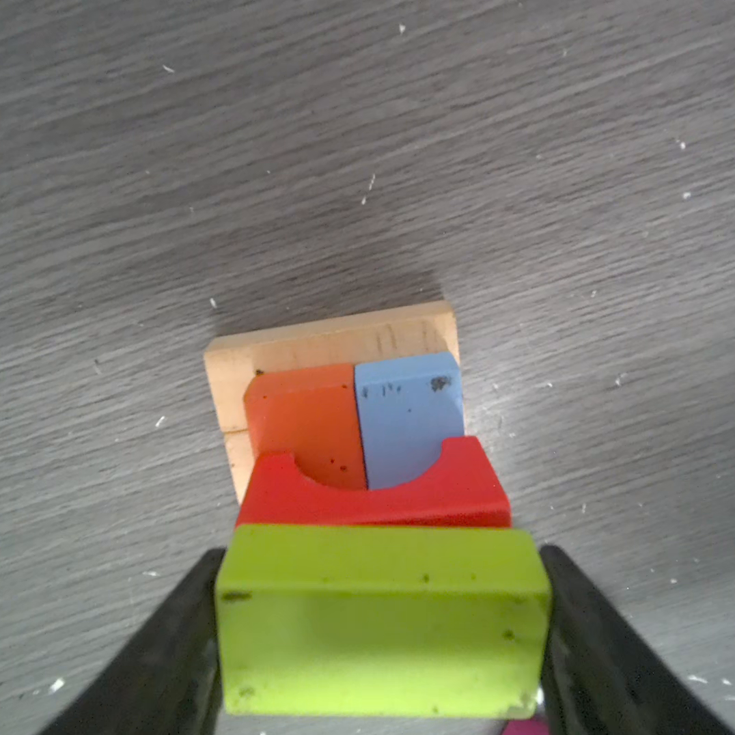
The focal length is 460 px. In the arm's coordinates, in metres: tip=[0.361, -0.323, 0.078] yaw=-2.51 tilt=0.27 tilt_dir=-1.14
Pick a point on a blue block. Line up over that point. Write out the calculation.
Blue block: at (410, 391)
Where the gripper would land: (371, 581)
Error right in the image ~ 0.012 m
Error up in the image ~ 0.026 m
Image right, in the arm's axes = (cos(yaw), sin(yaw)) = (cos(-2.51), sin(-2.51)) = (-0.807, -0.590)
Image up, in the arm's axes = (-sin(yaw), cos(yaw)) = (0.590, -0.807)
Move = error right * image right + error up * image up = 0.012 * (-0.807, -0.590) + 0.026 * (0.590, -0.807) = (0.006, -0.028) m
New position = tip + move = (0.361, -0.323) + (0.006, -0.028) = (0.367, -0.351) m
Length of the move = sqrt(0.006**2 + (-0.028)**2) = 0.029 m
Lined up before moving (within 0.02 m)? 0.029 >= 0.02, so no
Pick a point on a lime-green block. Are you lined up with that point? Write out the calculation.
Lime-green block: at (369, 621)
Where the gripper would land: (371, 581)
Error right in the image ~ -0.002 m
Error up in the image ~ 0.003 m
Image right, in the arm's axes = (cos(yaw), sin(yaw)) = (cos(-2.51), sin(-2.51)) = (-0.807, -0.590)
Image up, in the arm's axes = (-sin(yaw), cos(yaw)) = (0.590, -0.807)
Move = error right * image right + error up * image up = -0.002 * (-0.807, -0.590) + 0.003 * (0.590, -0.807) = (0.003, -0.001) m
New position = tip + move = (0.361, -0.323) + (0.003, -0.001) = (0.364, -0.324) m
Length of the move = sqrt(0.003**2 + (-0.001)**2) = 0.003 m
Lined up (within 0.02 m)? 0.003 < 0.02, so yes
